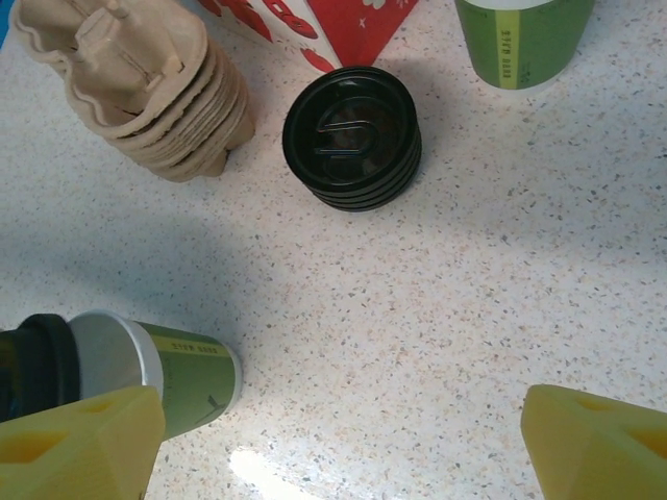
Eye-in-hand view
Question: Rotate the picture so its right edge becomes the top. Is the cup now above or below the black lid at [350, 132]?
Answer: below

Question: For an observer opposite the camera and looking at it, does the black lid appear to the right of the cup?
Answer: no

